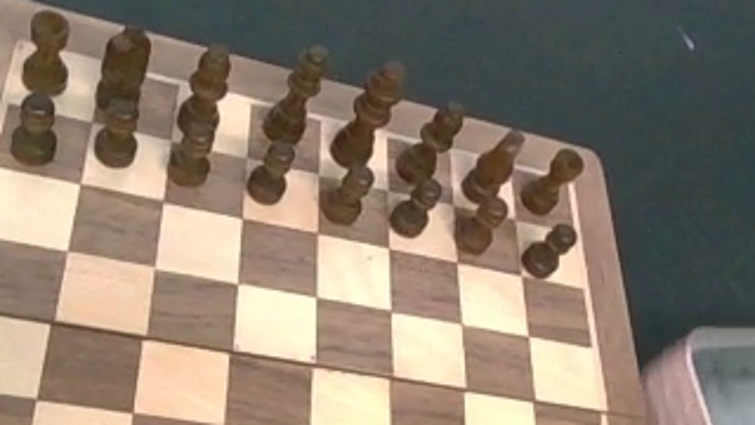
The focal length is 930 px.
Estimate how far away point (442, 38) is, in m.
0.49
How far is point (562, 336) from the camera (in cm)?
38.9
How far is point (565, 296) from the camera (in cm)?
40.1
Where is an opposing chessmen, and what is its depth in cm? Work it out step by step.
Location: (546, 253)
Edges: (529, 272), (572, 228)
Apparent span = sqrt((572 - 529)^2 + (272 - 228)^2) = 62 px
True span ≈ 2.7 cm
Depth = focal length * true span / apparent span = 930 * 2.7 / 62 = 40.5 cm
